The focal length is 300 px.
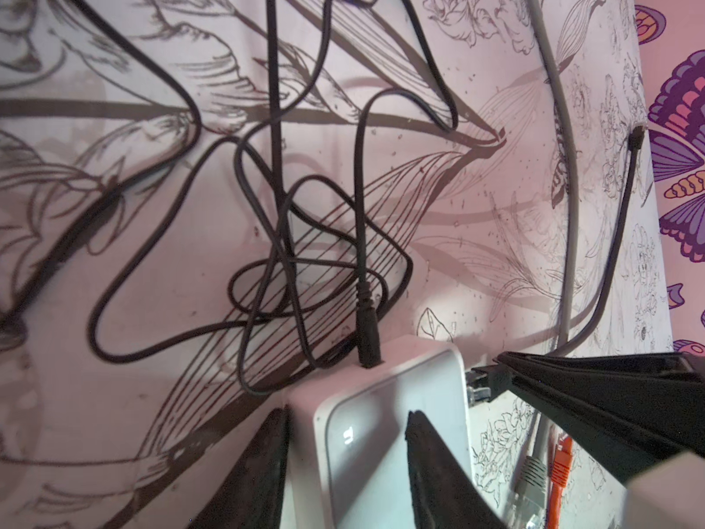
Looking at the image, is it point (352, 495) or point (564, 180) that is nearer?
point (352, 495)

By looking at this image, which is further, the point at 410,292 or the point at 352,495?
the point at 410,292

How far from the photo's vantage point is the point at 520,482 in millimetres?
190

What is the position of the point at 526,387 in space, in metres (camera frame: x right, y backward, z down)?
(0.087, -0.151, 0.057)

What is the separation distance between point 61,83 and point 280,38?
6.6 cm

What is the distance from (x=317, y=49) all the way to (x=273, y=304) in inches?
3.60

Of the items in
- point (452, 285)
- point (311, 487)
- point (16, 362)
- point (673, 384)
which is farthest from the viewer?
point (452, 285)

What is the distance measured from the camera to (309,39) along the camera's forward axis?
0.110 meters

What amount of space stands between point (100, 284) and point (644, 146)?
2.094 feet

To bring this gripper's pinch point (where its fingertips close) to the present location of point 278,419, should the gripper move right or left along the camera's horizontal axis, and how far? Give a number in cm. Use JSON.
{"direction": "left", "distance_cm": 2.0}

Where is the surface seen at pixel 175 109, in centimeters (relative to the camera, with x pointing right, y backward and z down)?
(-5.1, -8.3, -4.1)

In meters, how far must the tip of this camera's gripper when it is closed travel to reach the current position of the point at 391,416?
0.015

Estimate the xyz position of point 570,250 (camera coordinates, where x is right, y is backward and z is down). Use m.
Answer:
(0.183, -0.253, -0.011)

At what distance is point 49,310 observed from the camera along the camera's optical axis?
0.221ft

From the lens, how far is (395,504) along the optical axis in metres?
0.097

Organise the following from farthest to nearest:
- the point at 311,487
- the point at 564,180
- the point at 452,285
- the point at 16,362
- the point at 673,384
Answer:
the point at 564,180
the point at 452,285
the point at 673,384
the point at 311,487
the point at 16,362

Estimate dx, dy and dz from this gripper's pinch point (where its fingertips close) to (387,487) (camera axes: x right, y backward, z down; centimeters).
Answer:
(1.3, 0.0, 1.7)

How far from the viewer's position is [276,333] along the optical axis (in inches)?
3.90

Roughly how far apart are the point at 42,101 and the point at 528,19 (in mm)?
295

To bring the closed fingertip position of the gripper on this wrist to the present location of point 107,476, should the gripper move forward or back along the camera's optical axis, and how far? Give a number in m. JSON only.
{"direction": "back", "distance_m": 0.022}

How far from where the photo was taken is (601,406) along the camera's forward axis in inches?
4.91

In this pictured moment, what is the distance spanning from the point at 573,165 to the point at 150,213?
1.016 ft

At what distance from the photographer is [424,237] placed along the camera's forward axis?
5.70 inches

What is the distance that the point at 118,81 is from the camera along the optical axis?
0.076 meters

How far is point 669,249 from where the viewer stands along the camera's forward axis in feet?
1.665

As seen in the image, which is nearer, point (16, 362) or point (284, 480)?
point (16, 362)

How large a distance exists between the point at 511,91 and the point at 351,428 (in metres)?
0.223
